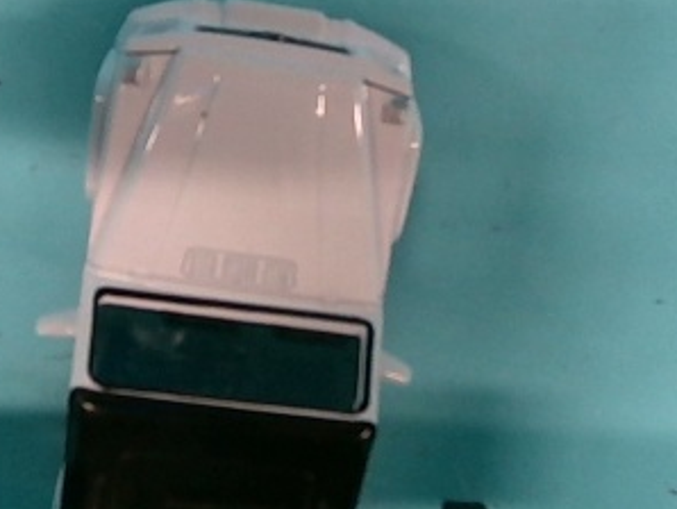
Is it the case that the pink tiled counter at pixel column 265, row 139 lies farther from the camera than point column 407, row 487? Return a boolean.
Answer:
I can't find the pink tiled counter in this picture.
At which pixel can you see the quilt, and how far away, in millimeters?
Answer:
I can't tell, because I don't see any quilt.
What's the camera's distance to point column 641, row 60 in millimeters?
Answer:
161mm
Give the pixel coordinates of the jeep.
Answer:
column 235, row 410
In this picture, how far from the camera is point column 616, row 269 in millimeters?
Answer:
178mm
